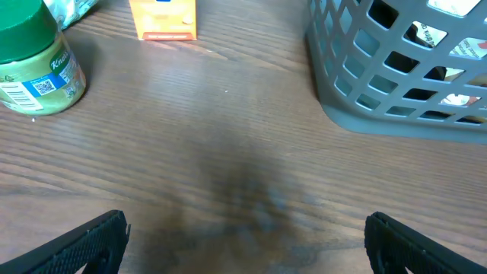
[request] Out of reach or not: with a 10 inches straight-line reach from the fingertips, is the green-lidded jar @ (34, 65) out of reach? Write 1 for yes and 0 for no.
[reply] 0
[request] Is the orange box @ (162, 17) located left of the jaws in this frame? Write 1 for yes and 0 for no.
[reply] 1
[request] Picture-wise, does getting the green-lidded jar @ (34, 65) to the orange box @ (162, 17) require moving it down or up?
[reply] up
[request] compared to the orange box @ (162, 17), is the green-lidded jar @ (34, 65) closer to or farther from the camera?
[reply] closer
